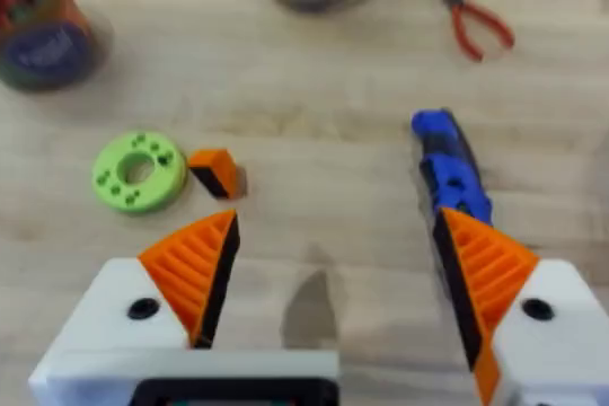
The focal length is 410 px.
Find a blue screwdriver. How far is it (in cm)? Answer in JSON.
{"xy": [450, 169], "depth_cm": 39.4}
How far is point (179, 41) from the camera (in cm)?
50.2
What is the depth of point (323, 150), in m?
0.444
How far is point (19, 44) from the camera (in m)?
0.402
